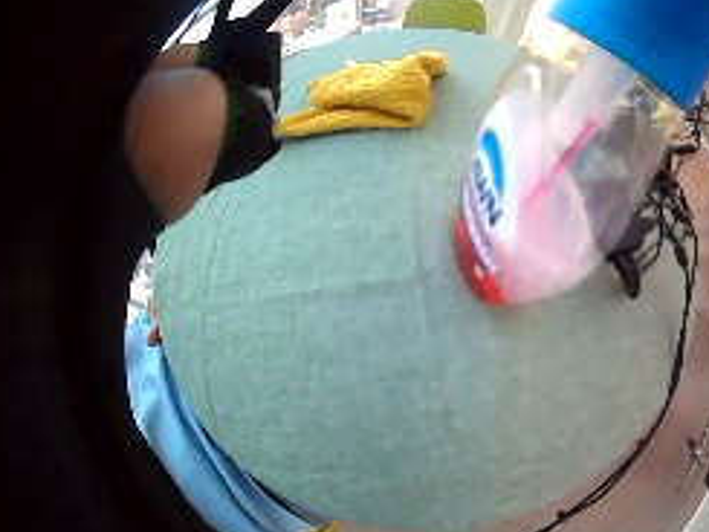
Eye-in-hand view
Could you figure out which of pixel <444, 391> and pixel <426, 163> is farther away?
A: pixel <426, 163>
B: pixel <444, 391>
A
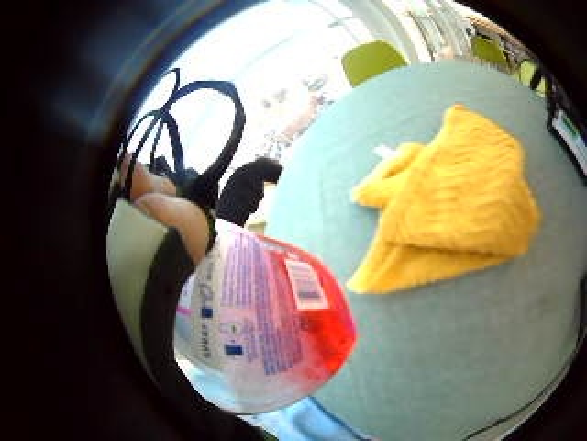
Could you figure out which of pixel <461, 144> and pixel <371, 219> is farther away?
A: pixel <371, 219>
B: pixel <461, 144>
A
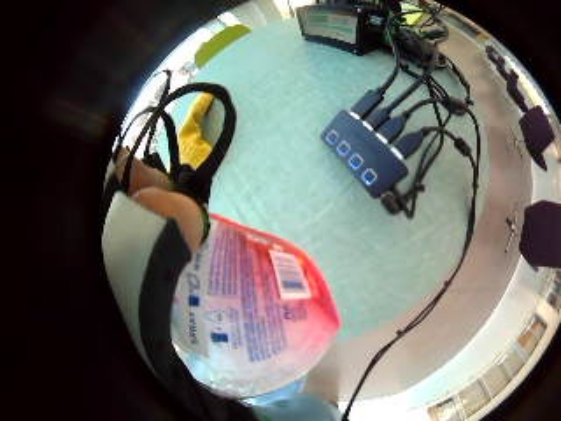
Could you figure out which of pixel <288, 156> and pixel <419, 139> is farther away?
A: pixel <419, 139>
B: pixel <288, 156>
B
